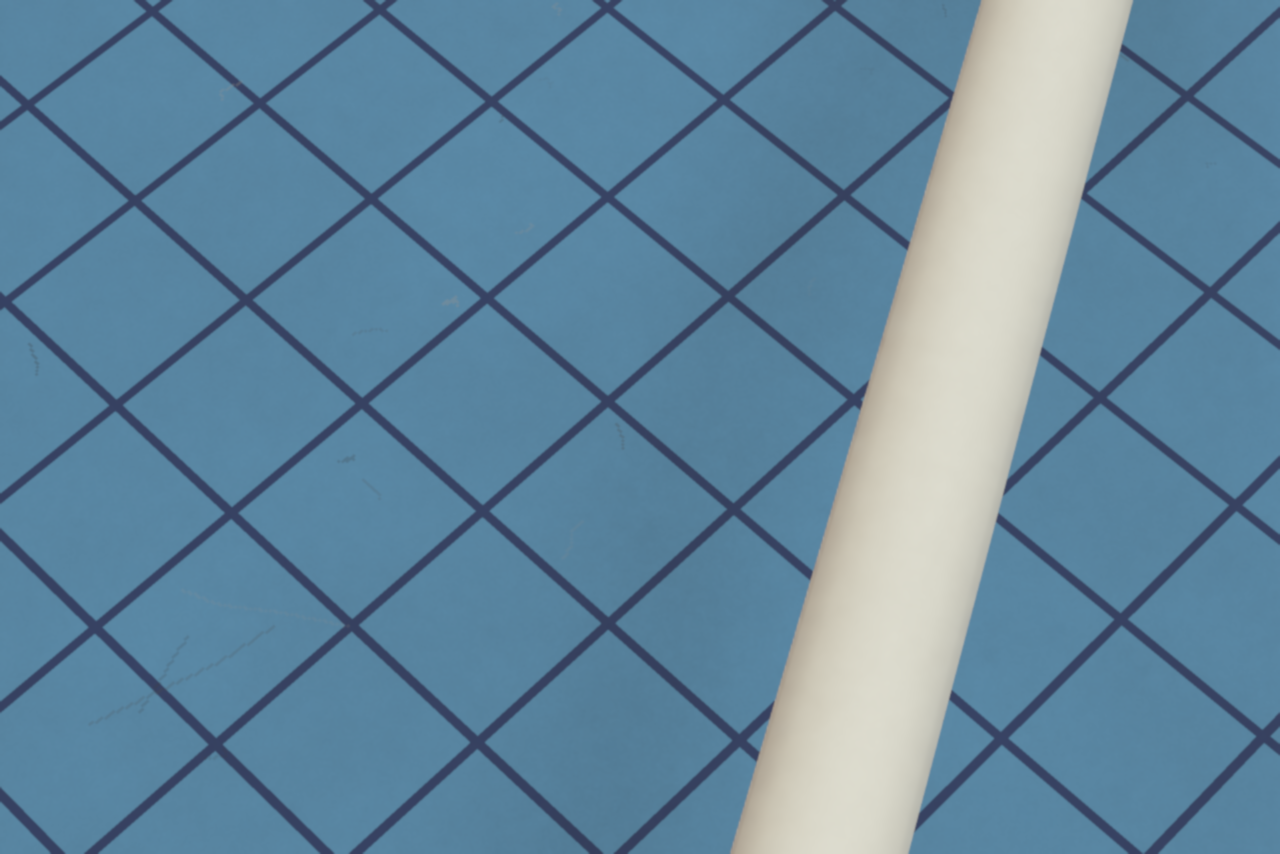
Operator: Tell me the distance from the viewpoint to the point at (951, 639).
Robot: 317 mm
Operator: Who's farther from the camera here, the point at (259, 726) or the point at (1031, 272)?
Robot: The point at (259, 726)
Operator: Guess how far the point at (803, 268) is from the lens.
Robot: 591 mm
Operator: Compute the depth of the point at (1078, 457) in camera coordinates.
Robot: 569 mm
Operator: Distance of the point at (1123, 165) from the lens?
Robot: 603 mm
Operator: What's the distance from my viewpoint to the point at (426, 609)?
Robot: 554 mm
